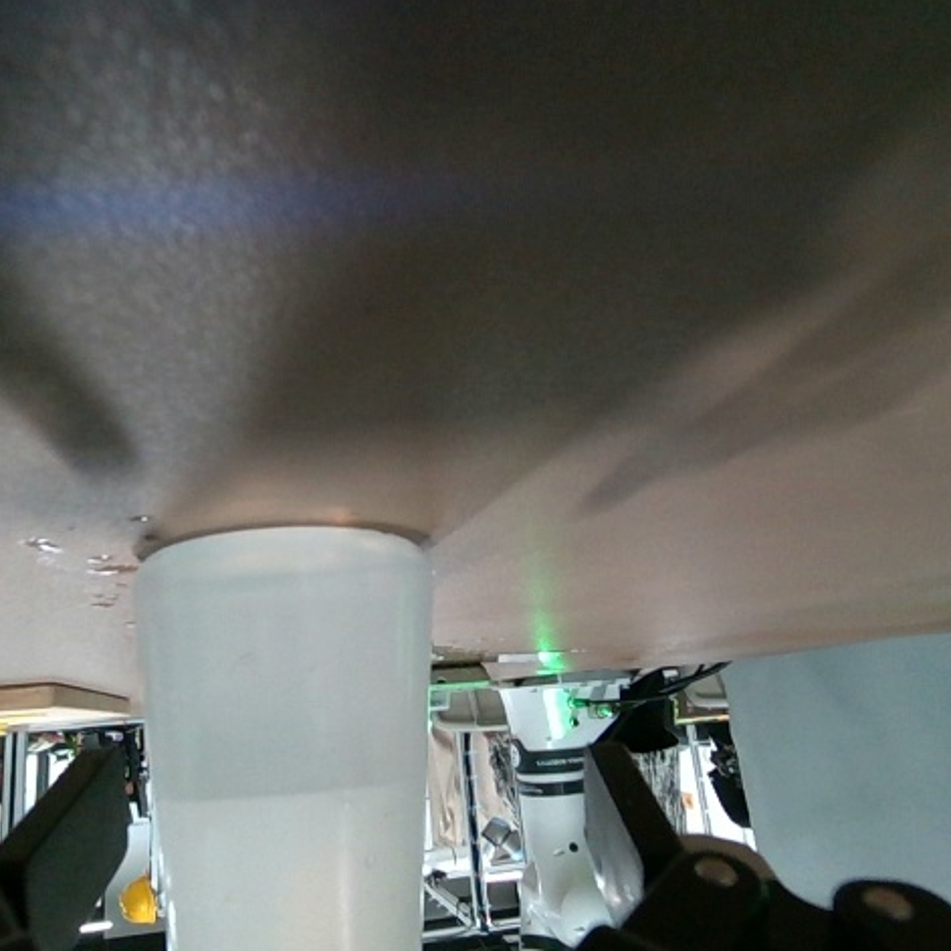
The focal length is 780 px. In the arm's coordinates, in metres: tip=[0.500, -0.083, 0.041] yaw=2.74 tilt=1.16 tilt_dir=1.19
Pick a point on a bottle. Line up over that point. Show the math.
Bottle: pixel (285, 729)
Where the gripper would land: (357, 754)
Gap right in the image ≈ -0.014 m
Gap up in the image ≈ 0.006 m
Image right, in the arm's axes = (cos(yaw), sin(yaw)) = (cos(2.74), sin(2.74)) = (-0.920, 0.391)
Image up, in the arm's axes = (-sin(yaw), cos(yaw)) = (-0.391, -0.920)
Move = gap right × image right + gap up × image up = -0.014 × (-0.920, 0.391) + 0.006 × (-0.391, -0.920) = (0.011, -0.011) m
New position = tip + move = (0.500, -0.083) + (0.011, -0.011) = (0.511, -0.094) m
Length of the move = √(0.011² + (-0.011)²) = 0.016 m
Lined up to begin with (within 0.02 m)? 0.016 < 0.02, so yes
